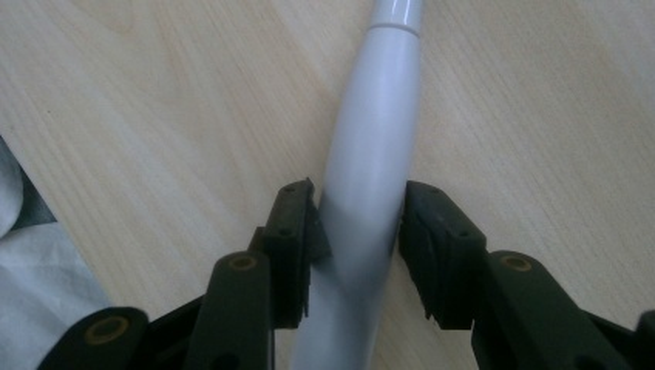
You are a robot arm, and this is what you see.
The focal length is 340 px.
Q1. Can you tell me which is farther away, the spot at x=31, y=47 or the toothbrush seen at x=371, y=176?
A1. the spot at x=31, y=47

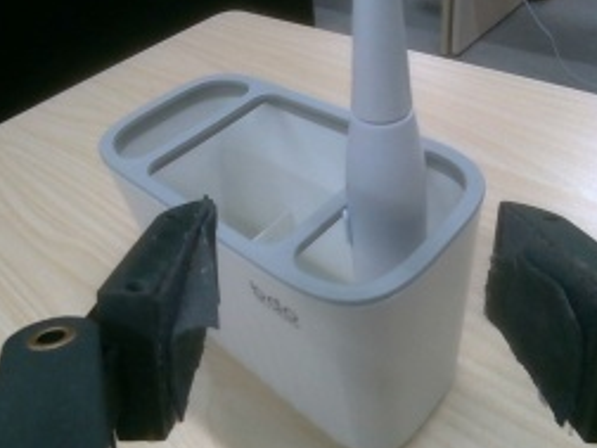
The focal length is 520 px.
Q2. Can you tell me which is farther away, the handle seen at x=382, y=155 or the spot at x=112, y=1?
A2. the spot at x=112, y=1

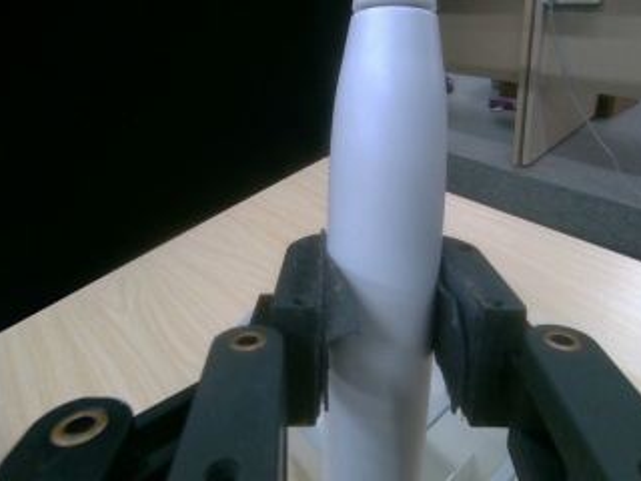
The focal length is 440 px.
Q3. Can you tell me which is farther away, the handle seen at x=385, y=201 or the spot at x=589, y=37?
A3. the spot at x=589, y=37

